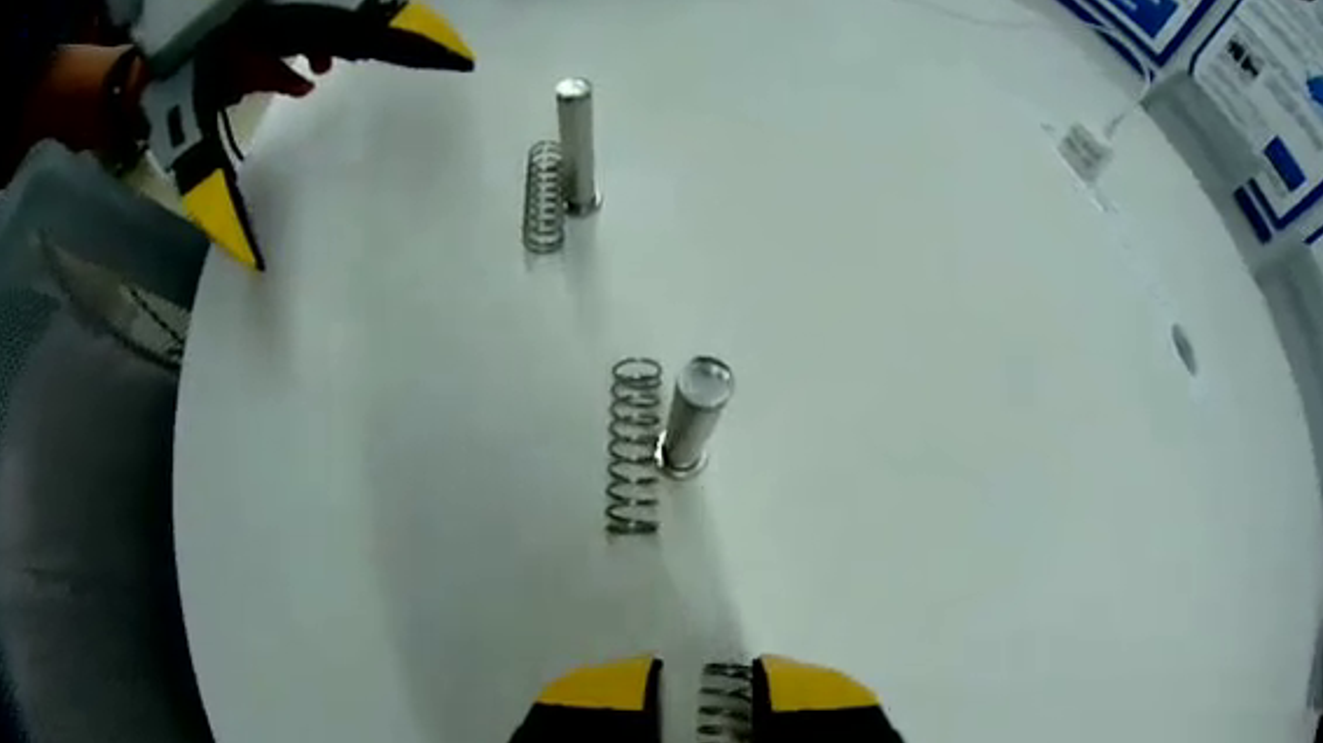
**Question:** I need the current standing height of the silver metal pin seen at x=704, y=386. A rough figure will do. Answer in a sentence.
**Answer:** It stands 6 cm high.

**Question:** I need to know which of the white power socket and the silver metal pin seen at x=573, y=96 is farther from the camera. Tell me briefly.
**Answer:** Probably the white power socket.

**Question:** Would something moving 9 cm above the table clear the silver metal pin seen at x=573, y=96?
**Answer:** yes

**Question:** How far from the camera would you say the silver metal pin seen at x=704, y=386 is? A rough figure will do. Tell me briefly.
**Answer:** 10 cm or so.

